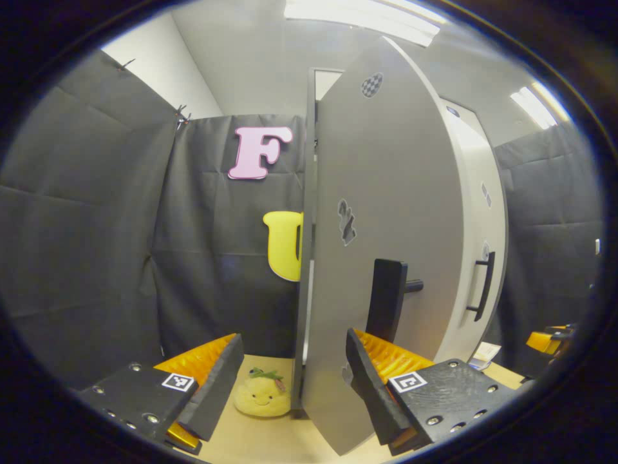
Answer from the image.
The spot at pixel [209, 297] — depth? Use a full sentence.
The distance between the camera and the spot at pixel [209, 297] comes out to 79.5 cm.

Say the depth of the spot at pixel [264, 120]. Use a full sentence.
The distance between the camera and the spot at pixel [264, 120] comes out to 94.8 cm.

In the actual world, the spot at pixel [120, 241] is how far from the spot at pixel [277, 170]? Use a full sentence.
Going straight from the spot at pixel [120, 241] to the spot at pixel [277, 170] covers 77.4 cm.

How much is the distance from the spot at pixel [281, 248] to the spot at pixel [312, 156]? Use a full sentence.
The spot at pixel [281, 248] and the spot at pixel [312, 156] sit about 55.7 cm from each other.

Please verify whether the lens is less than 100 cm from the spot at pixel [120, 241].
yes

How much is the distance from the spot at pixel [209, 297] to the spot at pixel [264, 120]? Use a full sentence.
The direct distance between the spot at pixel [209, 297] and the spot at pixel [264, 120] works out to 105.1 cm.

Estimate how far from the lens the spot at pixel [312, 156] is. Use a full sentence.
The depth at the spot at pixel [312, 156] is 36.9 cm.

